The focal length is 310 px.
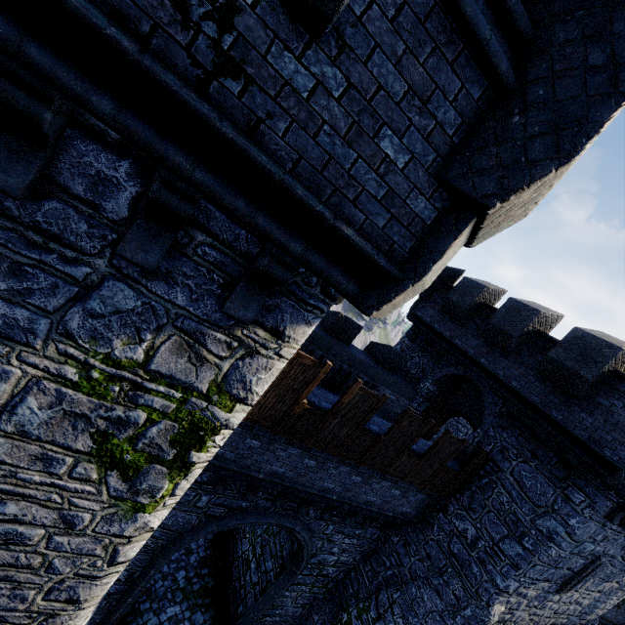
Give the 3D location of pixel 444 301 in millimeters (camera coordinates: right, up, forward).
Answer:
(6133, 521, 14484)

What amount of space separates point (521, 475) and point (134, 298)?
1195cm

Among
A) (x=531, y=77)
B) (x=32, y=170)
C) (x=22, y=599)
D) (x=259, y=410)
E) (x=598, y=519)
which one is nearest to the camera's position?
(x=32, y=170)

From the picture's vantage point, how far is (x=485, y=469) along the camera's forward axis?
35.0ft

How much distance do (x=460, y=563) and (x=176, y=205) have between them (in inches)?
508

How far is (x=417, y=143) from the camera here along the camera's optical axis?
2.56 m

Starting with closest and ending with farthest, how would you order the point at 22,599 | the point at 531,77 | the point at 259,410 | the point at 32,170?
the point at 32,170, the point at 531,77, the point at 22,599, the point at 259,410

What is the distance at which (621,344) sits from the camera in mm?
9086

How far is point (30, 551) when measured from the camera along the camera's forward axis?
3857mm

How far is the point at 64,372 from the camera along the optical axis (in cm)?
306

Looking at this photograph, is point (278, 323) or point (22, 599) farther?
point (22, 599)

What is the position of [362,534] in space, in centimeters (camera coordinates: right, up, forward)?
(190, -839, 1180)

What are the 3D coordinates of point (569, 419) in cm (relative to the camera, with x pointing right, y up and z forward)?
(757, -314, 919)

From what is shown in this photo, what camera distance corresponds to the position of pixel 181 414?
3.62 metres

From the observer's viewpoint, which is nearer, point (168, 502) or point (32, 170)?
point (32, 170)

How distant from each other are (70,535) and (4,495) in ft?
3.24

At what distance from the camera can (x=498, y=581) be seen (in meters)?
9.07

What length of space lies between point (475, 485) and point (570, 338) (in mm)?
5763

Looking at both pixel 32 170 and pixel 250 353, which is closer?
pixel 32 170

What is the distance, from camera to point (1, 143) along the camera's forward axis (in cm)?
217

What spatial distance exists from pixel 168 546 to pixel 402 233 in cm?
1096

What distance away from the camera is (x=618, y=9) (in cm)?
231

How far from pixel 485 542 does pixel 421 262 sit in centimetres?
1105
